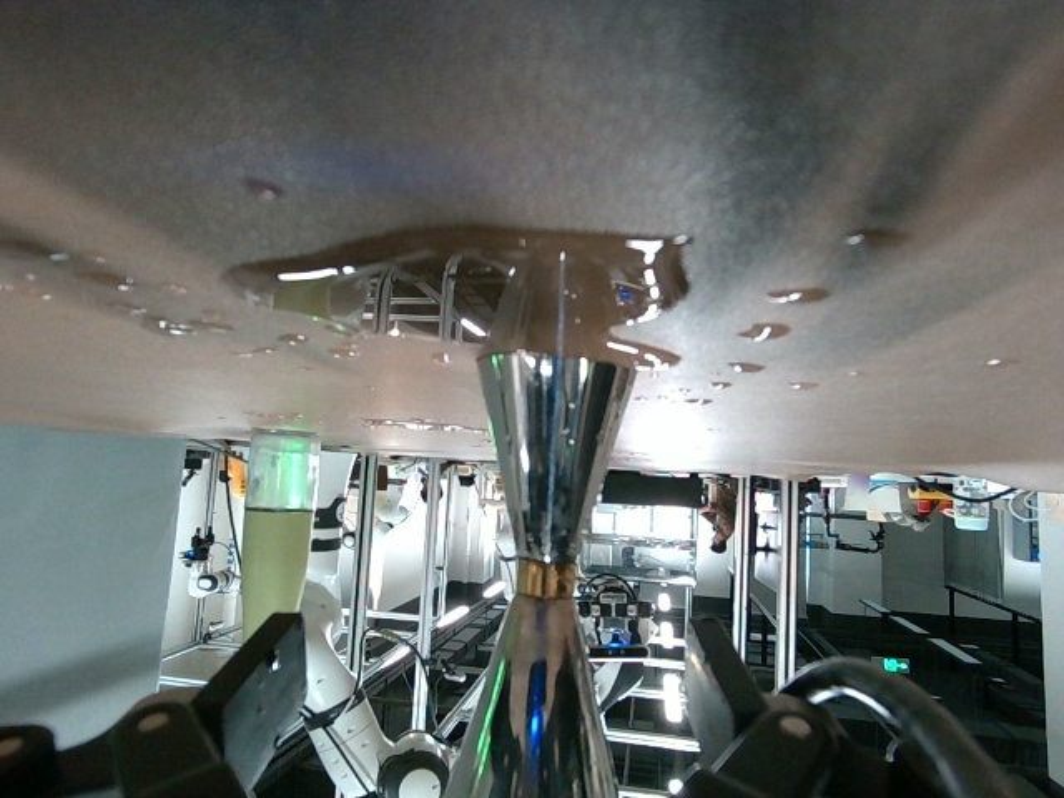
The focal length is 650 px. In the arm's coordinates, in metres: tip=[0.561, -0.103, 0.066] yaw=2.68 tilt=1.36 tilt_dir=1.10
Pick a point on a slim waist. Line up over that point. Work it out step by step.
Slim waist: at (547, 557)
Spot straight below the gripper: (508, 365)
Offset right in the picture ≈ 0.013 m
Offset up in the picture ≈ 0.013 m, ignoring height (the point only appears below the landing spot because of the viewpoint)
Picture right, in the arm's axes = (cos(yaw), sin(yaw)) = (cos(2.68), sin(2.68)) = (-0.895, 0.445)
Picture up, in the arm's axes = (-sin(yaw), cos(yaw)) = (-0.445, -0.895)
Move = offset right × picture right + offset up × picture up = 0.013 × (-0.895, 0.445) + 0.013 × (-0.445, -0.895) = (-0.017, -0.006) m
Target = tip + move = (0.561, -0.103) + (-0.017, -0.006) = (0.544, -0.109) m
Distance to move = √((-0.017)² + (-0.006)²) = 0.018 m
Lined up before moving (within 0.02 m)? 0.018 < 0.02, so yes
